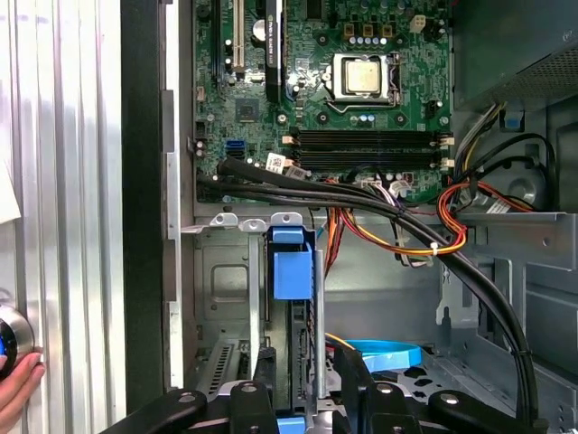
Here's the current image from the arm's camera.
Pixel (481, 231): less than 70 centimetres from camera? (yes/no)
Yes
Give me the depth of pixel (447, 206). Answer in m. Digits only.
0.334
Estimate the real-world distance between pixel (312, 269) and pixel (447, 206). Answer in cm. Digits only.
19.0
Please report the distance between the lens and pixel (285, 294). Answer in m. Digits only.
0.196
